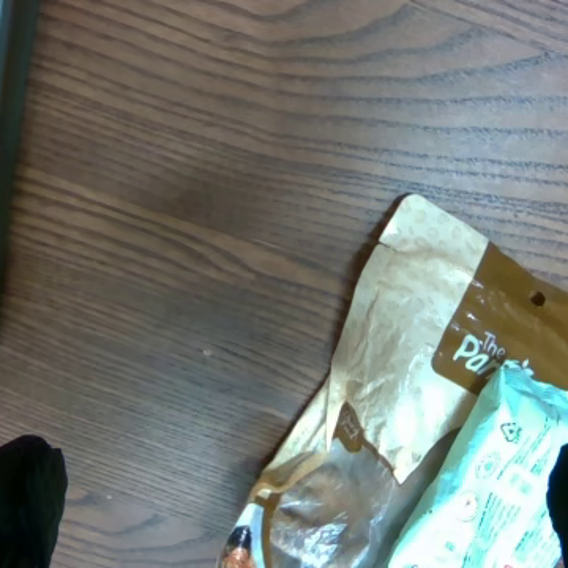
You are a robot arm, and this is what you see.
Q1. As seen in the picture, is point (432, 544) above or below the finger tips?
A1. below

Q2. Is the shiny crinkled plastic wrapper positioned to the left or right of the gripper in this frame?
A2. right

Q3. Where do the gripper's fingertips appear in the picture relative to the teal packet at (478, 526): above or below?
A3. above

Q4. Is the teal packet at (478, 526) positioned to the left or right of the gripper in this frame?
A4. right

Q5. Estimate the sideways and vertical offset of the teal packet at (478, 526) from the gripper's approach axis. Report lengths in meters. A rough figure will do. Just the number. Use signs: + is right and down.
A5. (0.08, 0.11)

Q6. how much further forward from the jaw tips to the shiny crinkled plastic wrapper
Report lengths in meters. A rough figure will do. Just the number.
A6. 0.12

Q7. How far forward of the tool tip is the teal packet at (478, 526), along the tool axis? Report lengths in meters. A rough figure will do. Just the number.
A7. 0.08

